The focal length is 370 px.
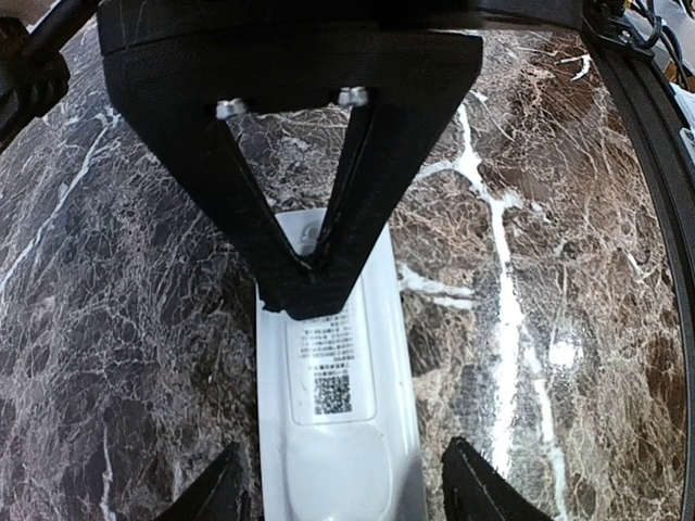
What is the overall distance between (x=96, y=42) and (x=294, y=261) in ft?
1.212

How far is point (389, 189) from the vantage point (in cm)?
7.8

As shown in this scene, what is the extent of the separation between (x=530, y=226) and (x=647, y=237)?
71mm

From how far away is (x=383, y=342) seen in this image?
0.110 m

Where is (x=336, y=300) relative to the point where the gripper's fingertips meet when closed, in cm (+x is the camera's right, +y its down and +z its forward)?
(-0.3, -4.3, 1.0)

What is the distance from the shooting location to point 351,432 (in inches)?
3.80

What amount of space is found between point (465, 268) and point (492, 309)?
0.065 feet

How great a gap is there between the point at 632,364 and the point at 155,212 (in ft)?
0.738

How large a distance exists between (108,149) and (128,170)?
0.108ft

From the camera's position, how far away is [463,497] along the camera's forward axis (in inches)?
2.46

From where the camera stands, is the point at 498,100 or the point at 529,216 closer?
the point at 529,216

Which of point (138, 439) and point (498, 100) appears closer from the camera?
point (138, 439)

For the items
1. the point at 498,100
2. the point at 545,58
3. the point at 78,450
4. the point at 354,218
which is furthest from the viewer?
the point at 545,58

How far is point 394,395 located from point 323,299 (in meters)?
0.036

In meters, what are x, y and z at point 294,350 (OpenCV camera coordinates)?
(-0.013, 0.026, 0.107)

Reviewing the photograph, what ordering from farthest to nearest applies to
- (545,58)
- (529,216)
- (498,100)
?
1. (545,58)
2. (498,100)
3. (529,216)

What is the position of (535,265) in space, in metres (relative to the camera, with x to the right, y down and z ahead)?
(0.082, 0.001, 0.140)

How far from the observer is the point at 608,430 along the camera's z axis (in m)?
0.106

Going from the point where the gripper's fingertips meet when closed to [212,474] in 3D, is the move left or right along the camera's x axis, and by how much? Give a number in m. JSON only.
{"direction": "left", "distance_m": 0.031}

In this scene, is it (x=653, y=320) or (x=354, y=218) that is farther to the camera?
(x=653, y=320)

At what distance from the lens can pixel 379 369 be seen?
0.105m

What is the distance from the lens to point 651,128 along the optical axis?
0.579ft

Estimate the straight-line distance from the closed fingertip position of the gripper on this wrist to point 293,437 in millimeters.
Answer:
16

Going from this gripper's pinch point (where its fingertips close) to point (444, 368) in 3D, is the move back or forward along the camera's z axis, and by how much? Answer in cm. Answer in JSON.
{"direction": "forward", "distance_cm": 3.2}

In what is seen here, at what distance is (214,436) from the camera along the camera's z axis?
117mm

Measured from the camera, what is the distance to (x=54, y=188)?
18.1 cm

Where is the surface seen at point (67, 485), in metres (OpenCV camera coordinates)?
(-0.112, 0.093, 0.106)
